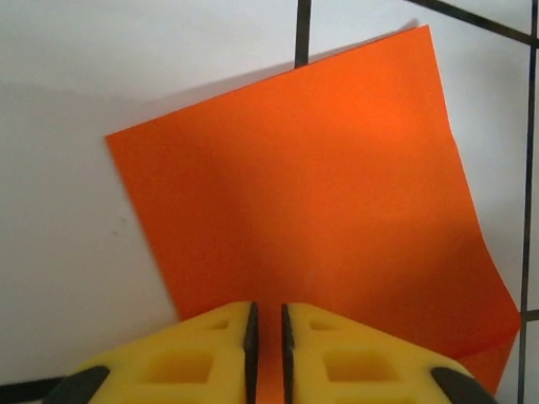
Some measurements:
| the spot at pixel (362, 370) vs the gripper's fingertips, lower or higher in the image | lower |
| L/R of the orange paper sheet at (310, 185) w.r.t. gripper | right |
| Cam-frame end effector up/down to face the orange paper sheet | up |
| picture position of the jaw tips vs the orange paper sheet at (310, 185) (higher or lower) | lower |
